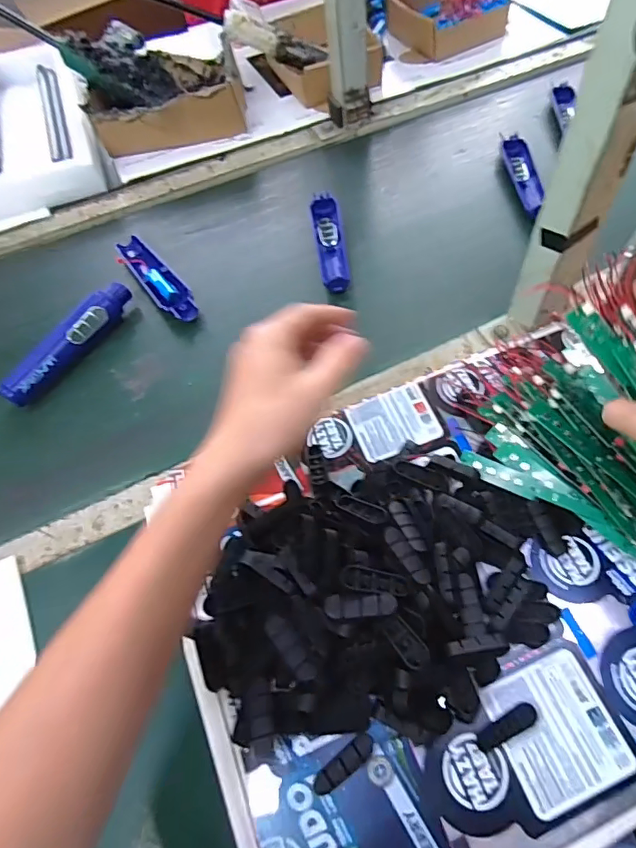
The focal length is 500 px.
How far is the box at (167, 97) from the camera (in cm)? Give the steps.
Endpoints: (87, 88), (243, 88)
True size ≈ 23.3 cm
Size in the image = 243 − 87 = 156 px
Depth = focal length × true size / size in the image = 500 × 23.3 / 156 = 74.7 cm
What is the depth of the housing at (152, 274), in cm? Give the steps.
Endpoints: (126, 242), (193, 321)
True size ≈ 12.5 cm
Size in the image = √((193 − 126)² + (321 − 242)²) = 104 px
Depth = focal length × true size / size in the image = 500 × 12.5 / 104 = 60.1 cm
